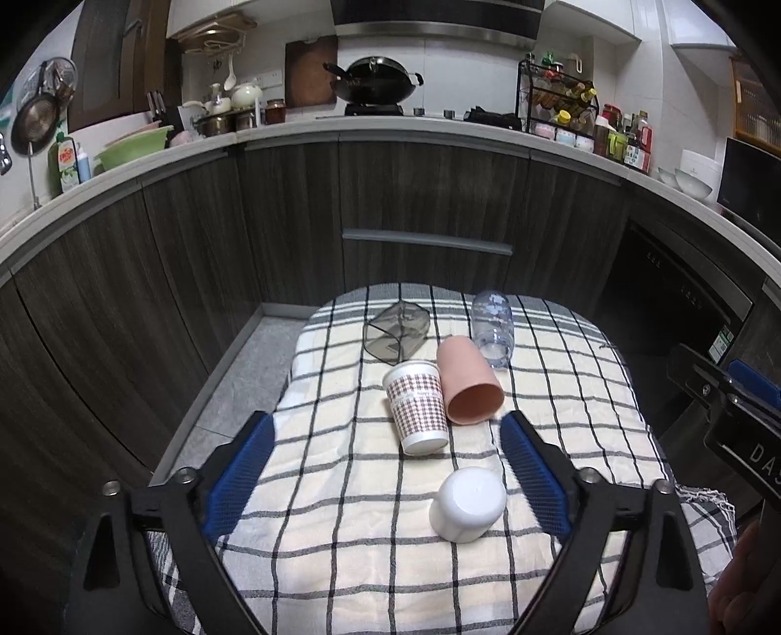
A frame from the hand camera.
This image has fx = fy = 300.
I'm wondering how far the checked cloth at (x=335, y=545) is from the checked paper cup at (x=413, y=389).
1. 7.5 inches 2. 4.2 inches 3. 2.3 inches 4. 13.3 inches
1
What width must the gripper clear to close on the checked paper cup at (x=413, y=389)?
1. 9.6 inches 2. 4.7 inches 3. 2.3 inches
3
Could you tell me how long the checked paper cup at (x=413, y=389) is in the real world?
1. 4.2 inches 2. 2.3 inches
1
